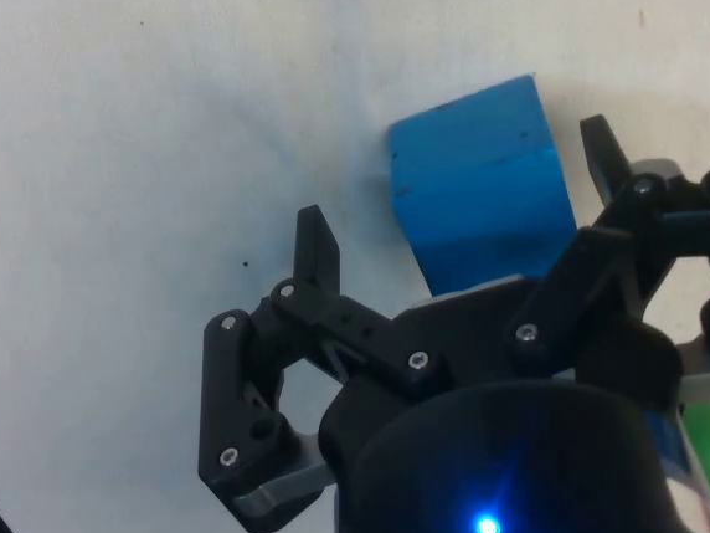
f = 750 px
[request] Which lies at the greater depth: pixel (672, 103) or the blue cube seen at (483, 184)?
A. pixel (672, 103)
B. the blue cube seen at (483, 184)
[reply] A
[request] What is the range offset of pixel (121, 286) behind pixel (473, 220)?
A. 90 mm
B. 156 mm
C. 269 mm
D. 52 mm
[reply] A
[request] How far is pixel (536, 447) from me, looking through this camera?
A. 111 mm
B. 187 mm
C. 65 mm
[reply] A
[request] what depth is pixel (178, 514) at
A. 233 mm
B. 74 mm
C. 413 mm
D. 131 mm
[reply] C
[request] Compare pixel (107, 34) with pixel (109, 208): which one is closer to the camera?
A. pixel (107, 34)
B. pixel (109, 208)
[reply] A
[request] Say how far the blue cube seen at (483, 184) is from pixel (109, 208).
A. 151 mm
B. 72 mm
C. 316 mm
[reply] A
